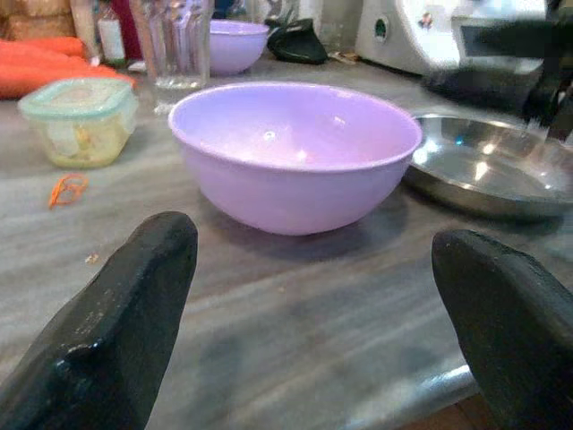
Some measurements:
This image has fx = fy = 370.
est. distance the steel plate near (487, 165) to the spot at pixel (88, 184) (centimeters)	31.0
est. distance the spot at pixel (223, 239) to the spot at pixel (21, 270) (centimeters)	10.1
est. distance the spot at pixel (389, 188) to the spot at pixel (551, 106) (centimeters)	10.7
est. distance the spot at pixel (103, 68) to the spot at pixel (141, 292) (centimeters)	45.1
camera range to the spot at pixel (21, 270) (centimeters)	18.0
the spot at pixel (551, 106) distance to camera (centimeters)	20.1
